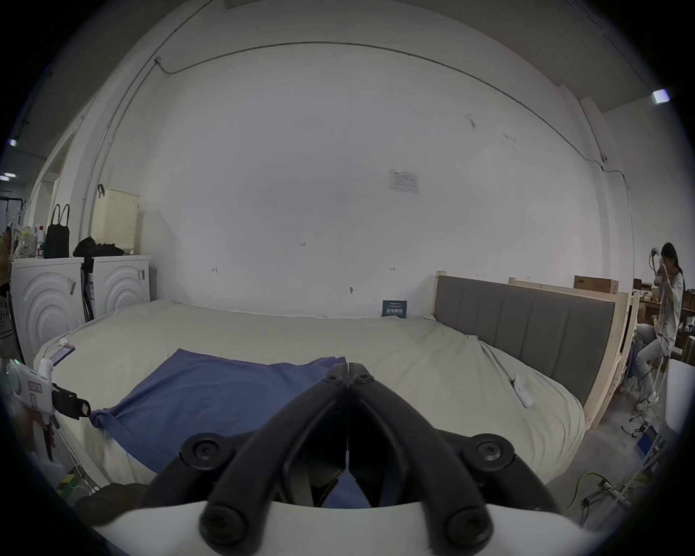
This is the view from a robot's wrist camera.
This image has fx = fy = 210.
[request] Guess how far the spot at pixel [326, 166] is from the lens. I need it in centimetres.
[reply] 129.8 cm.
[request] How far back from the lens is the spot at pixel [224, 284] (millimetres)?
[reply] 1297 mm.
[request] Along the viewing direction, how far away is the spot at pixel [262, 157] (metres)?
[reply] 1.254 m.
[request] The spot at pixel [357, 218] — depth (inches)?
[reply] 53.0 in.
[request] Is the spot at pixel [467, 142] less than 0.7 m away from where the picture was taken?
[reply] Nope.
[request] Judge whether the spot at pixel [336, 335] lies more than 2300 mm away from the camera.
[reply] Nope.
